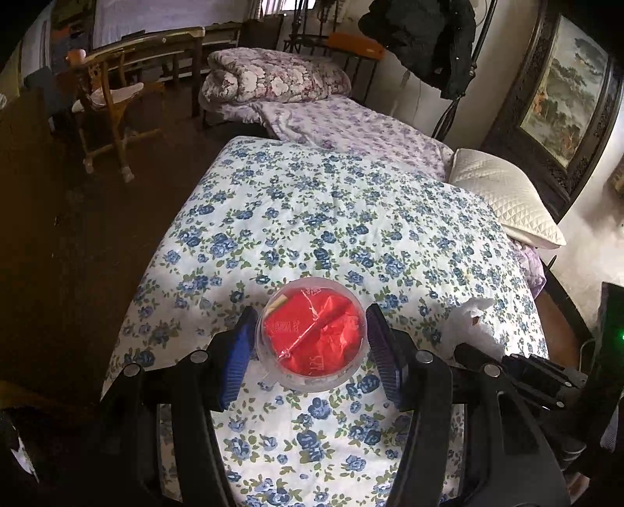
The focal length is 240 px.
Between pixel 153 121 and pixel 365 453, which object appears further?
pixel 153 121

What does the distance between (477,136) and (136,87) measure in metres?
1.912

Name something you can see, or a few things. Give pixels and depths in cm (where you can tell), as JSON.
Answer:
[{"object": "white quilted pillow", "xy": [503, 194], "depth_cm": 51.1}, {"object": "clear plastic cup", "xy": [312, 337]}, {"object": "folded flowered quilt", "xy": [272, 76], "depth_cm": 92.0}, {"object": "flowered bedspread", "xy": [332, 218], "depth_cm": 25.9}, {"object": "wooden chair", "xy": [105, 105]}, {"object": "bag", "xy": [473, 323]}]

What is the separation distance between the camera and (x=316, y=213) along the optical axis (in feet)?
0.848

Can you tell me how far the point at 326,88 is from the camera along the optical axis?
1149mm

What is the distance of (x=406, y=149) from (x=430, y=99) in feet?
2.055

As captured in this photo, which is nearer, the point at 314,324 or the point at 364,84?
the point at 314,324

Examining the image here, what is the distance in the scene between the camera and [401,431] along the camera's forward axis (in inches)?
5.20

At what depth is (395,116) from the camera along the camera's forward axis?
1.360 meters

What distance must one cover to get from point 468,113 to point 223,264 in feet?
4.882

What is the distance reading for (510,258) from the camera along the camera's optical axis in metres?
0.287

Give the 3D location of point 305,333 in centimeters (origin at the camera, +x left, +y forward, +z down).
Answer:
(0.3, 9.0, 3.2)

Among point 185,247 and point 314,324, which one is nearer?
point 314,324

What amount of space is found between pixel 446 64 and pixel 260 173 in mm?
1093

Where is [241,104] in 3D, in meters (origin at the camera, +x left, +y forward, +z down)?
(0.337, 0.946, -0.684)

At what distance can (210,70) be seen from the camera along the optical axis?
95.7 centimetres

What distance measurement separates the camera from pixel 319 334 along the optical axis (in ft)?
0.299

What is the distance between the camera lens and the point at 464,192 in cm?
38.7
